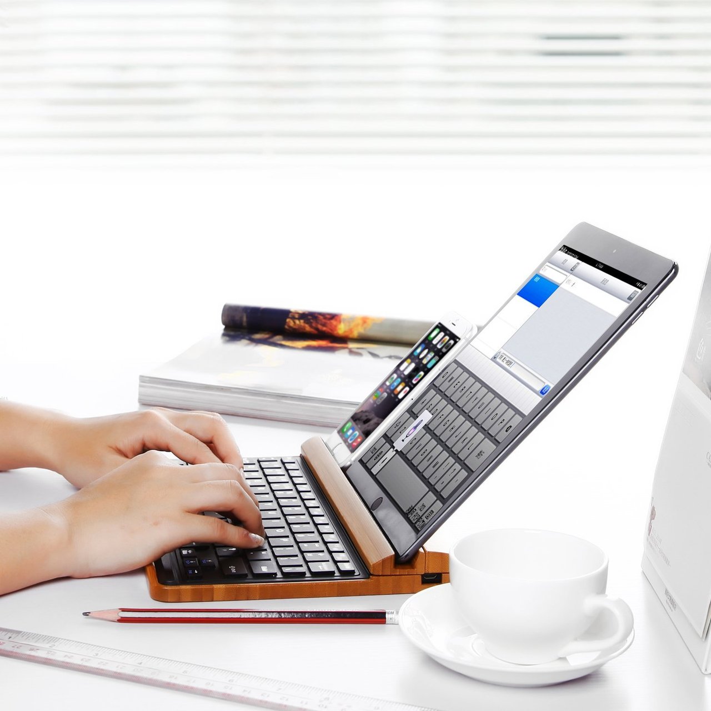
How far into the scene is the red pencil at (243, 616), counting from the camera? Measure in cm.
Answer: 71.7
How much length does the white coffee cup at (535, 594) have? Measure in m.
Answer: 0.098
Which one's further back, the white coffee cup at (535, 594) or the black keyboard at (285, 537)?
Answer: black keyboard
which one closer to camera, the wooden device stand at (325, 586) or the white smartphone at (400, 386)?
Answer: wooden device stand
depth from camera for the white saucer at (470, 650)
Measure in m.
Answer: 0.678
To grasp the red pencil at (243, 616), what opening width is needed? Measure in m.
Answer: 0.007
